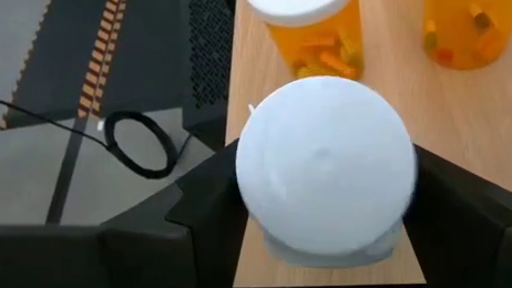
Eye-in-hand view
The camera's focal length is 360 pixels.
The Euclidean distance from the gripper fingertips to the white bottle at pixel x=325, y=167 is 3.7 cm.
